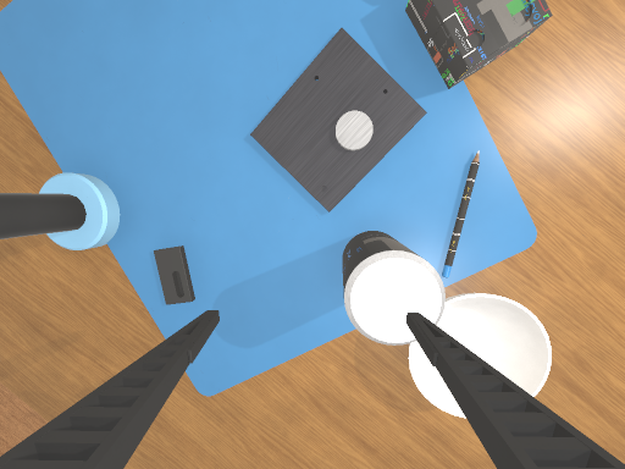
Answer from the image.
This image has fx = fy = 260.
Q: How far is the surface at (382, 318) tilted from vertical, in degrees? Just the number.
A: 90
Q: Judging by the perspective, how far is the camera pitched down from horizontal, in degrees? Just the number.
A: 81
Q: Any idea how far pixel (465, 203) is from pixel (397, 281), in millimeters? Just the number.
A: 154
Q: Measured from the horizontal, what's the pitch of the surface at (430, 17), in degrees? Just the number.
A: 90
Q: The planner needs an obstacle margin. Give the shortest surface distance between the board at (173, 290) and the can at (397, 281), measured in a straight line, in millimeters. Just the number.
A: 184
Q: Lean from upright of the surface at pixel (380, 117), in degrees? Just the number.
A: 90
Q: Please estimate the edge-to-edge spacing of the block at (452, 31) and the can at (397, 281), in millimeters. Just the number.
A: 156
